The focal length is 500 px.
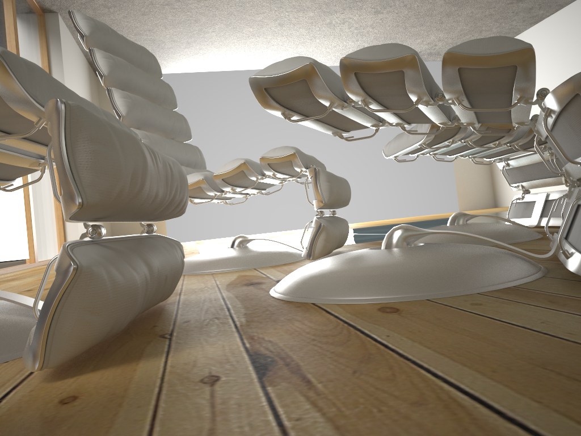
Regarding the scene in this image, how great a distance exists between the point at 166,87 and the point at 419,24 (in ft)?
16.7

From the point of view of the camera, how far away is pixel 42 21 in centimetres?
494

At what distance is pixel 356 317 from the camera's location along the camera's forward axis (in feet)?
2.28

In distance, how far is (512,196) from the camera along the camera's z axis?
7.74 metres

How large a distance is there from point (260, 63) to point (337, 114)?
6496 mm

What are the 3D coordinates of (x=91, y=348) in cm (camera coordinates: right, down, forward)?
(-27, 20, 68)

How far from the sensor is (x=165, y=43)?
20.1 feet

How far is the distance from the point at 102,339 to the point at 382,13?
19.5ft

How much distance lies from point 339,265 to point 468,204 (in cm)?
767

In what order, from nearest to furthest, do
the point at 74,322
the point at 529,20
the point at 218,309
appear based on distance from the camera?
the point at 74,322 < the point at 218,309 < the point at 529,20

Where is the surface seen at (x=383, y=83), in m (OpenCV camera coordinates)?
(0.15, -0.19, 0.82)

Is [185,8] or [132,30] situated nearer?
[185,8]

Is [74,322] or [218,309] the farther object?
[218,309]

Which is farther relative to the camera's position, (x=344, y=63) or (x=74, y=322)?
(x=344, y=63)

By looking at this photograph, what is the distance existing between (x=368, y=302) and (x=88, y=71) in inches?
256

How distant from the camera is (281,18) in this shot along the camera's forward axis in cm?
574

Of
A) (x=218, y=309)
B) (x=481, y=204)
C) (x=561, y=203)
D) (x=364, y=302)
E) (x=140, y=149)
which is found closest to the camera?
(x=140, y=149)

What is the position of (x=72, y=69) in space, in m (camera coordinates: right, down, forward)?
(-2.36, -1.44, 5.45)

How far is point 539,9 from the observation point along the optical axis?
634cm

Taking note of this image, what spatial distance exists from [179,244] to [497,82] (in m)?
0.67

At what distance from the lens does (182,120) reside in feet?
7.04

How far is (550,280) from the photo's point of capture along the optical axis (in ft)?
2.72

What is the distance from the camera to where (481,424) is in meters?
0.32
